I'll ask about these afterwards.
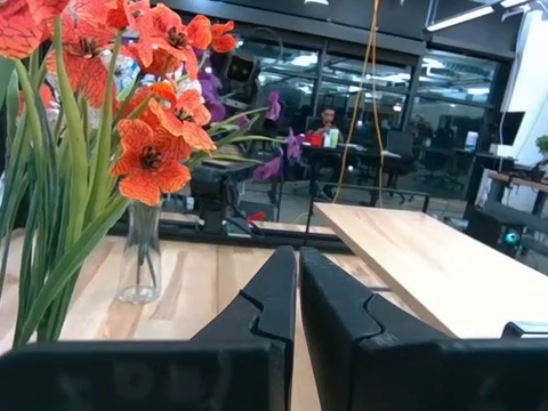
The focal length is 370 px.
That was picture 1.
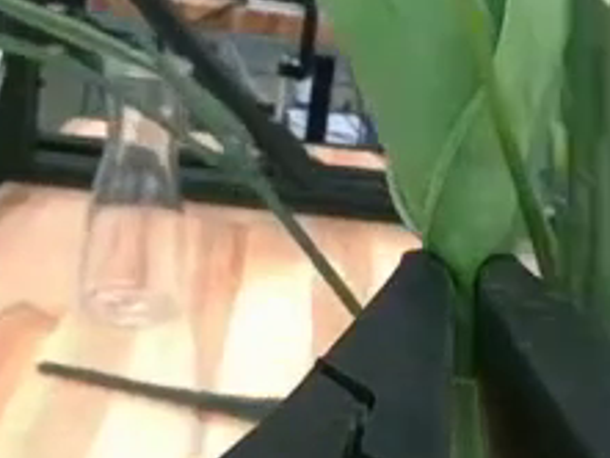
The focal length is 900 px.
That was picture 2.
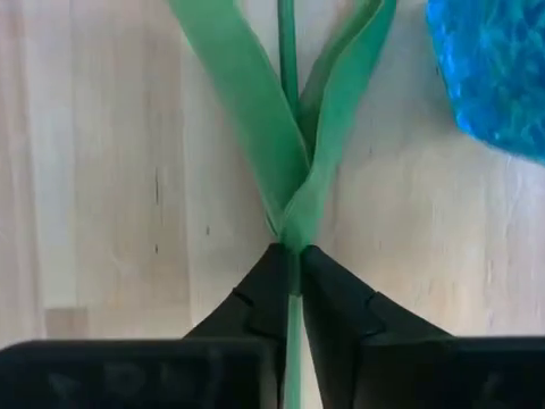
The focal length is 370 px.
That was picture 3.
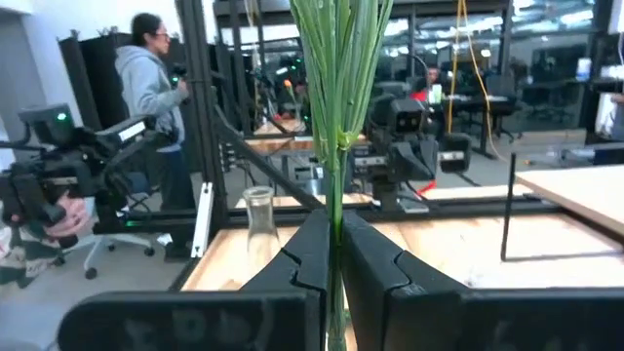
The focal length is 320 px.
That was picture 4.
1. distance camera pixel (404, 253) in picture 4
0.07 m.
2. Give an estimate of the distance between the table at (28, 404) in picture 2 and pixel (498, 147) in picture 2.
0.36 m.
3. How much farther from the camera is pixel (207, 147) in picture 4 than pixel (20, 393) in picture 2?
0.18 m.
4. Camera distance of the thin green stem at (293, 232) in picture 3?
0.11 m.
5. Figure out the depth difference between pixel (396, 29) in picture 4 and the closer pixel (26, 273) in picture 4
3.32 m.
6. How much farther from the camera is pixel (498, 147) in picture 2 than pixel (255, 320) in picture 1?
0.04 m.
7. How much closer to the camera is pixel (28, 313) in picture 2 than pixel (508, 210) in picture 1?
2.88 m.
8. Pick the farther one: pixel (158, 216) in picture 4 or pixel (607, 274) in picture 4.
Pixel (158, 216) in picture 4.
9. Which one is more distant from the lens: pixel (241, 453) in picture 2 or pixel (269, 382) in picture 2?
Pixel (269, 382) in picture 2.
